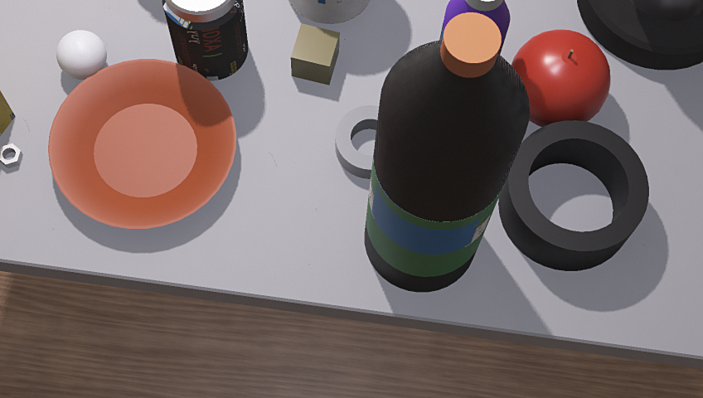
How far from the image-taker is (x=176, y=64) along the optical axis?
88.2 cm

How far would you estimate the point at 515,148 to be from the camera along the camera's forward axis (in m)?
0.629

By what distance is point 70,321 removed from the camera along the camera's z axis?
1.451 m

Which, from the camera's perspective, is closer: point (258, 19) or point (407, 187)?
point (407, 187)

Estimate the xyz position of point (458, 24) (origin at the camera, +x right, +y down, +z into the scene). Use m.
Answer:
(0.056, -0.091, 0.568)

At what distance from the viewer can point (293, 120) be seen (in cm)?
88.9

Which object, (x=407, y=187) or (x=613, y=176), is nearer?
(x=407, y=187)

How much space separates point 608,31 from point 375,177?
29.6 centimetres

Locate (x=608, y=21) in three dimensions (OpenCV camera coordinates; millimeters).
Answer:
(210, -145, 893)

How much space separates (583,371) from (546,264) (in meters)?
0.647

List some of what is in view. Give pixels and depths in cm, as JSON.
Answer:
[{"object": "ball", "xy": [81, 54], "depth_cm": 86.4}]

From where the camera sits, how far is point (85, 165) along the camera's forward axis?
861 millimetres

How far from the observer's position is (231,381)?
1427 mm

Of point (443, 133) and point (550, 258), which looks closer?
point (443, 133)

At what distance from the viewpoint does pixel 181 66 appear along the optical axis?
34.71 inches

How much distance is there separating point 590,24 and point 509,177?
17.8 centimetres

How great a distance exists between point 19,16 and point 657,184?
21.46 inches

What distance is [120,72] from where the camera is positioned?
0.881 metres
